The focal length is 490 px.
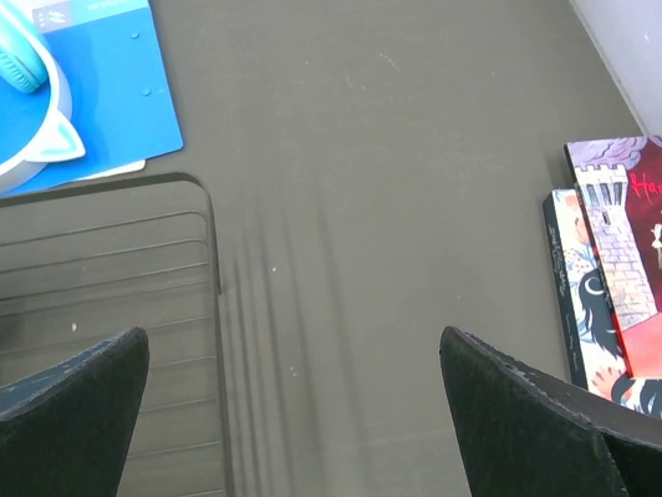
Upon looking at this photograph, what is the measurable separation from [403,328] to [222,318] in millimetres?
143

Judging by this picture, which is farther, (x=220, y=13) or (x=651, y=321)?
(x=220, y=13)

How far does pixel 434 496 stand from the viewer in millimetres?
324

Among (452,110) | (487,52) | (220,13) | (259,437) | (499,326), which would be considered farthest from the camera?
(220,13)

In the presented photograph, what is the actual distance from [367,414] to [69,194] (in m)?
0.319

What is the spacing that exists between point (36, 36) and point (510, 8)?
48.2cm

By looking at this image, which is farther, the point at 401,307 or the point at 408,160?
the point at 408,160

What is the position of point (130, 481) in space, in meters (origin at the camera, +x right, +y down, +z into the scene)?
(-0.142, 0.164, 0.328)

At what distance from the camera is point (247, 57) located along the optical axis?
0.513 m

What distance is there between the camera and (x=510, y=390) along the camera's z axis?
0.101 m

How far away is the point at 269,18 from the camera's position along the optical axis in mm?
539

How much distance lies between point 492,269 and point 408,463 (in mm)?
166

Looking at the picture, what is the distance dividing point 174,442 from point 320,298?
6.02 inches

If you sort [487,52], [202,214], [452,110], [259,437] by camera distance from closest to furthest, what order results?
[259,437], [202,214], [452,110], [487,52]

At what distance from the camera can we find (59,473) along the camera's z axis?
0.089 meters

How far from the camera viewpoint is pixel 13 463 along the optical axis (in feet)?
0.244

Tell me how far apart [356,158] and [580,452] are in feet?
1.286

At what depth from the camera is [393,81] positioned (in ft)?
1.620

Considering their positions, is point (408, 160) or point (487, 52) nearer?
point (408, 160)

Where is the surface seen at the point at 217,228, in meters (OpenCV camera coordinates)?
(-0.099, -0.017, 0.421)

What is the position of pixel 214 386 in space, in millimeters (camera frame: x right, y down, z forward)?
(-88, 104, 359)

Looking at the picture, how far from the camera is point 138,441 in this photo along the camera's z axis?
1.116 feet

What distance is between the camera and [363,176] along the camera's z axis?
17.44 inches
